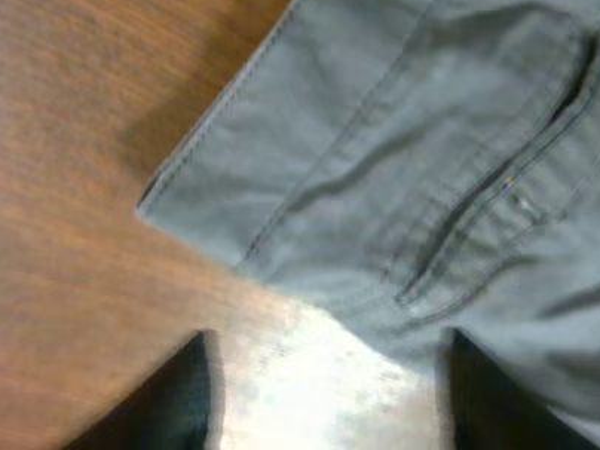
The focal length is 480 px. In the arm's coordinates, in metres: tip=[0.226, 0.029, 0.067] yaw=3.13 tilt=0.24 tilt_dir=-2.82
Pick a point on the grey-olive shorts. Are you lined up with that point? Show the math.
Grey-olive shorts: pixel (490, 158)
Where the gripper would land: (277, 197)
Error right in the picture ≈ 0.081 m
Error up in the picture ≈ 0.009 m
Picture right, in the arm's axes = (cos(yaw), sin(yaw)) = (cos(3.13), sin(3.13)) = (-1.000, 0.012)
Picture up, in the arm's axes = (-sin(yaw), cos(yaw)) = (-0.012, -1.000)
Move = error right · picture right + error up · picture up = 0.081 · (-1.000, 0.012) + 0.009 · (-0.012, -1.000) = (-0.081, -0.008) m
Target = tip + move = (0.226, 0.029) + (-0.081, -0.008) = (0.145, 0.021) m
Distance to move = √((-0.081)² + (-0.008)²) = 0.081 m
Lined up (within 0.02 m)? 0.081 ≥ 0.02, so no
